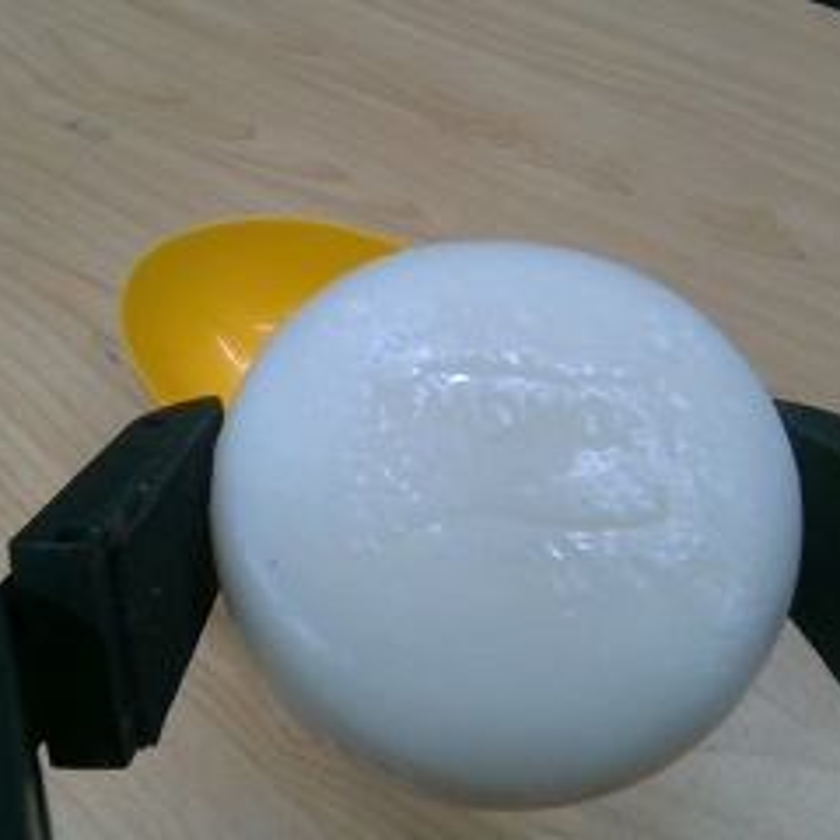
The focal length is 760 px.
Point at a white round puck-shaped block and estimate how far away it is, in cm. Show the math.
Location: (505, 516)
Edges: (215, 525), (799, 525)
Size in the image = 799 − 215 = 584 px
Physical size ≈ 6.2 cm
Distance = focal length × physical size ÷ size in the image = 760 × 6.2 ÷ 584 = 8.1 cm
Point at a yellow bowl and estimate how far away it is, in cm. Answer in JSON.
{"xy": [229, 274], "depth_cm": 20.9}
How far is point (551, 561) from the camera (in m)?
0.075
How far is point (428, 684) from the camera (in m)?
0.072
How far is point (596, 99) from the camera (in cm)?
32.7
